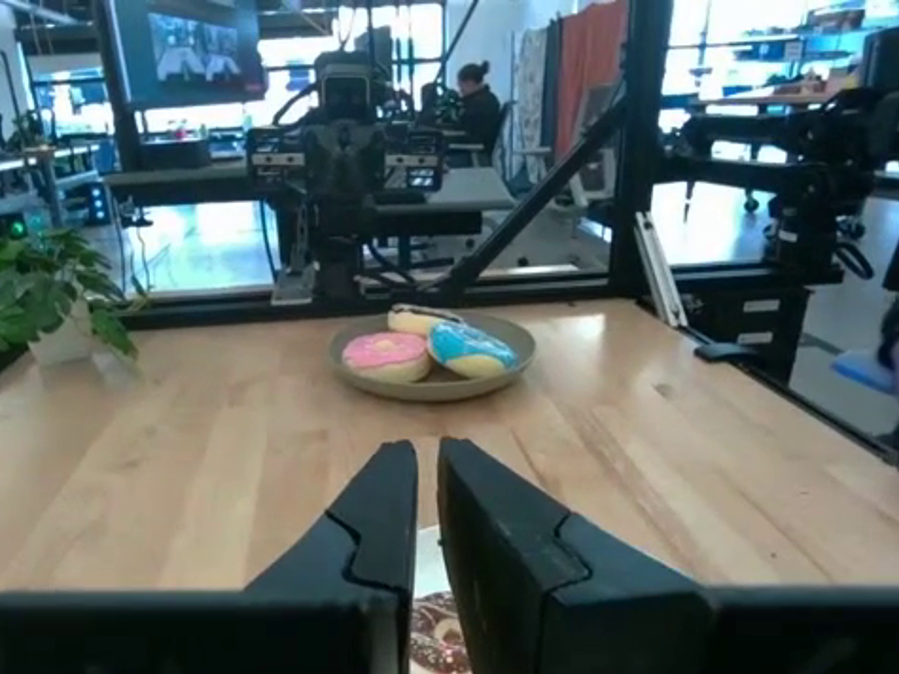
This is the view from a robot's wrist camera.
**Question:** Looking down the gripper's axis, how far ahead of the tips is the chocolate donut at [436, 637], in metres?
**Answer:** The chocolate donut at [436, 637]: 0.126 m.

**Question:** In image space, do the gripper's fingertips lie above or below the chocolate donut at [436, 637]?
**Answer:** In the image, the gripper's fingertips are above the chocolate donut at [436, 637].

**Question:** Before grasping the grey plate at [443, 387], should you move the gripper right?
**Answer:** yes

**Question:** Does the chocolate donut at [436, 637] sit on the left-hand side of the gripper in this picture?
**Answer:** no

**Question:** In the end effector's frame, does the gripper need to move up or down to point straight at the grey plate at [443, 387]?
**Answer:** The gripper should go down.

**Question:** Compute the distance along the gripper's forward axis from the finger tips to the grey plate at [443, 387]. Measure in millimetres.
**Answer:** The grey plate at [443, 387] is 376 mm ahead.

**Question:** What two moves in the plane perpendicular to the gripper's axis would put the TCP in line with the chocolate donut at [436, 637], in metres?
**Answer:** Go 0.024 m right and 0.169 m down.

